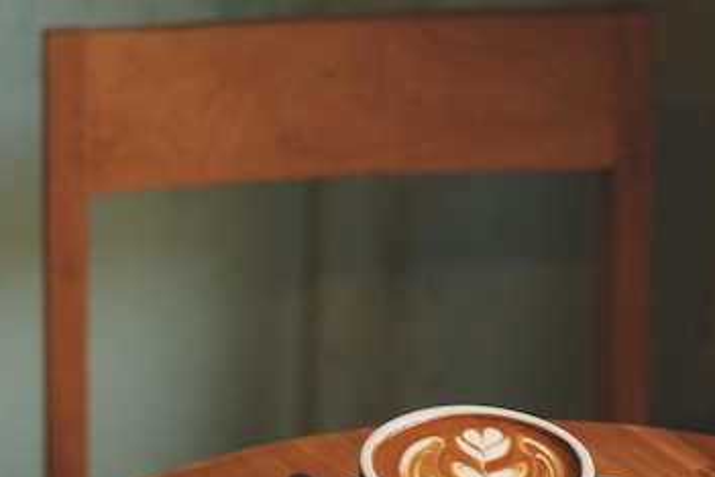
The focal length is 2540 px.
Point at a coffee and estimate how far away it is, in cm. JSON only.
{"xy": [477, 463], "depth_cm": 113.7}
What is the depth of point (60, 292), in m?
1.487
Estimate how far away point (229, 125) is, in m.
1.507
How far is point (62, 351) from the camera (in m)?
1.492
